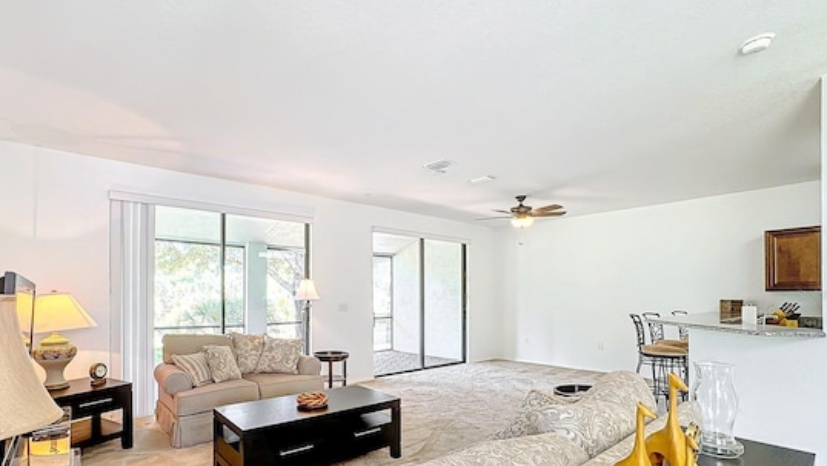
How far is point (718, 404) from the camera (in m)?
1.51
